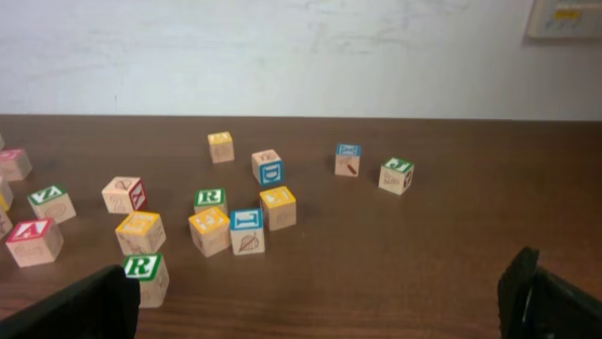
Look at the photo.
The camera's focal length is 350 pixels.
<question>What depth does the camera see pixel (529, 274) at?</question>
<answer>8.3 cm</answer>
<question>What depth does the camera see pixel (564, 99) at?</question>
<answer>59.1 cm</answer>
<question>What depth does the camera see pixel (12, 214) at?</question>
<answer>39.3 cm</answer>
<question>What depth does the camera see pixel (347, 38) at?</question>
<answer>55.1 cm</answer>
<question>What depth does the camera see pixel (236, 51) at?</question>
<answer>56.8 cm</answer>
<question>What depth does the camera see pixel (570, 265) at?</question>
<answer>32.7 cm</answer>
